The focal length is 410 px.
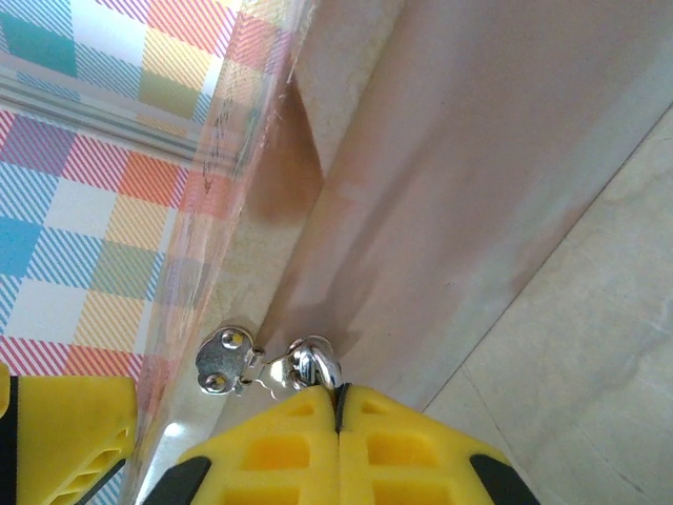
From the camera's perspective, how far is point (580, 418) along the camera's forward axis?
3.88 inches

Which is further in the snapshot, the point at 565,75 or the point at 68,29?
the point at 68,29

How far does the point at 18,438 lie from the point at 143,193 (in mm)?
646

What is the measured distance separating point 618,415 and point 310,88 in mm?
96

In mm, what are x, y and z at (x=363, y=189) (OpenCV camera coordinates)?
(7, -13, 87)

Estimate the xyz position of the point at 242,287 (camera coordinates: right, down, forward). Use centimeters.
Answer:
(-2.0, 0.8, 9.2)

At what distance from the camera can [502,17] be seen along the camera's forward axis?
7.4 cm

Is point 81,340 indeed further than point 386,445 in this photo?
Yes

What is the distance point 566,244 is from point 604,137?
3.0cm

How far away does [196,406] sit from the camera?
0.364ft

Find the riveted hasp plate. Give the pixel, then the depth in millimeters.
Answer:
[226, 359], 100 millimeters

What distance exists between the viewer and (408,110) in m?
0.079

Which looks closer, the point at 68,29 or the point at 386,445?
the point at 386,445

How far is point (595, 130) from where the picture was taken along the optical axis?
95mm

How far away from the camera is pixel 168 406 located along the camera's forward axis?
4.37 inches

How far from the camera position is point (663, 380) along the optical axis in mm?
86

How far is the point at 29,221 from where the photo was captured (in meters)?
0.650

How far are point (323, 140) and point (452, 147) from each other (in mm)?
29
